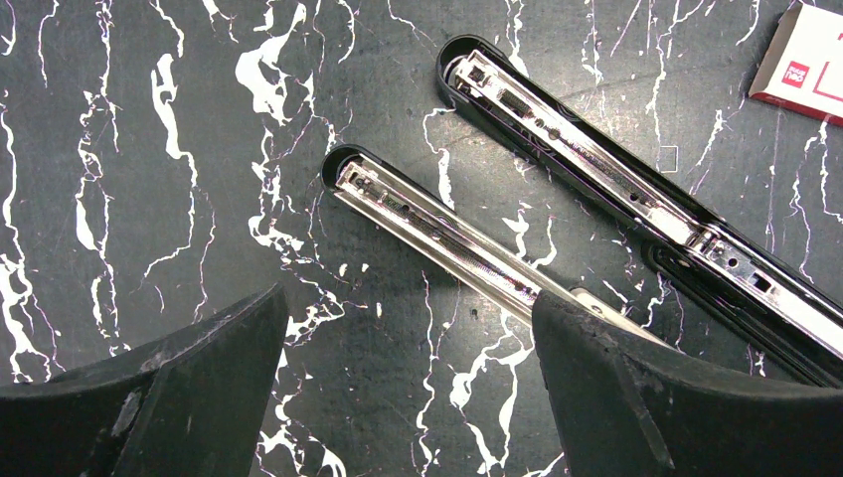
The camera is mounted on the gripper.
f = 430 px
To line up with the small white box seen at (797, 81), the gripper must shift right.
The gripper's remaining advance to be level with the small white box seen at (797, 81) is 0.096 metres.
